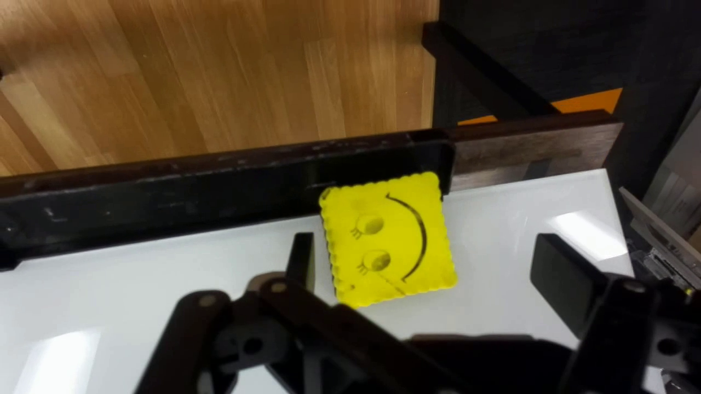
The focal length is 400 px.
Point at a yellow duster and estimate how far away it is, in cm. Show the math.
Pixel: (389, 240)
Endpoints: (328, 250), (446, 228)
Size in the image = sqrt((446 - 328)^2 + (250 - 228)^2) = 120 px
Physical size ≈ 5.1 cm
Distance from the camera = focal length * physical size / size in the image = 400 * 5.1 / 120 = 17.0 cm
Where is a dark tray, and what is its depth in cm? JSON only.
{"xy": [164, 212], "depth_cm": 17.5}
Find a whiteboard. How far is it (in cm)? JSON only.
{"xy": [164, 290], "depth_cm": 17.9}
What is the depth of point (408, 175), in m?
0.184
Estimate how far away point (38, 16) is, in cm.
29.6
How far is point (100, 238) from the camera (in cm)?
17.8
